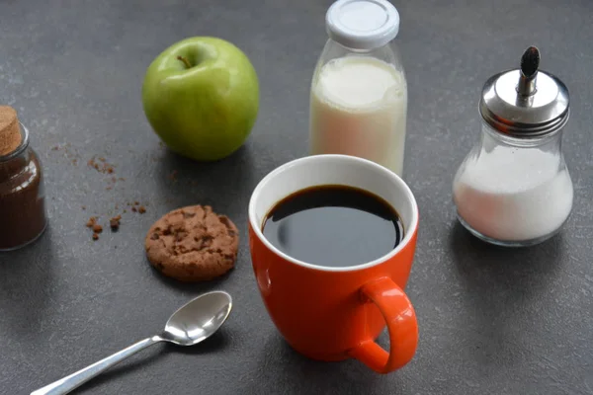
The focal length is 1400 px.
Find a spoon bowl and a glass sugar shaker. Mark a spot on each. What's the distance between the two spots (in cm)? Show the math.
Spoon bowl: at (198, 319), depth ≈ 81.9 cm
Glass sugar shaker: at (518, 159), depth ≈ 84.3 cm
Gap in the image plane ≈ 21.3 cm
Depth gap = 84.3 − 81.9 = 2.4 cm
Straight-line distance = √(gap in the image plane² + depth gap²) = √(21.3² + 2.4²) = 21.4 cm
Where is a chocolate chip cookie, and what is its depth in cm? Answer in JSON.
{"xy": [193, 244], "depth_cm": 85.1}
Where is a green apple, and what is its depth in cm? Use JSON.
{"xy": [202, 98], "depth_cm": 88.7}
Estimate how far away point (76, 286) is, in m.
0.845
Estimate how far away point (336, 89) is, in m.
0.870
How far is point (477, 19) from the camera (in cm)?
104.7
